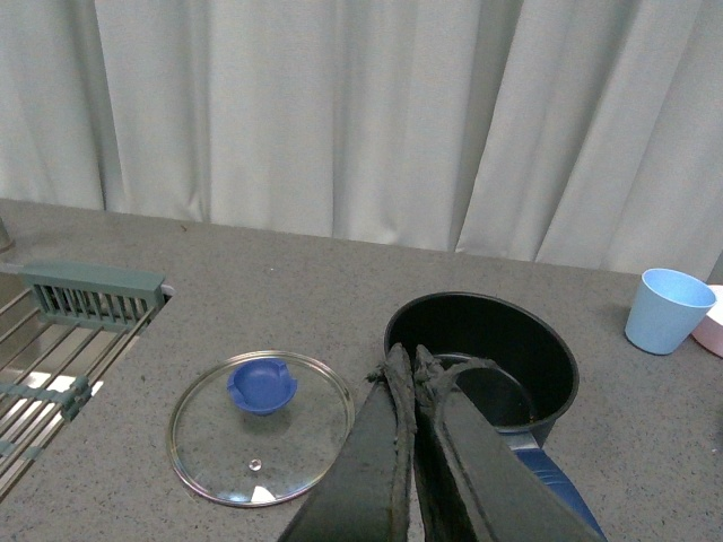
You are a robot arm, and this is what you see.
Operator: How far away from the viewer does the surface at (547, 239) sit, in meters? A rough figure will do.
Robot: 0.68m
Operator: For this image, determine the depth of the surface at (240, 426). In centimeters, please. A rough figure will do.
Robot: 41cm
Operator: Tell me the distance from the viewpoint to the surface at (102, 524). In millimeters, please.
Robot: 335mm
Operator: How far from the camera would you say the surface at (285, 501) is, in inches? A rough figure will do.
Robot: 14in
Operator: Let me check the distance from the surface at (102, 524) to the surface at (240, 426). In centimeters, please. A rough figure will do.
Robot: 12cm
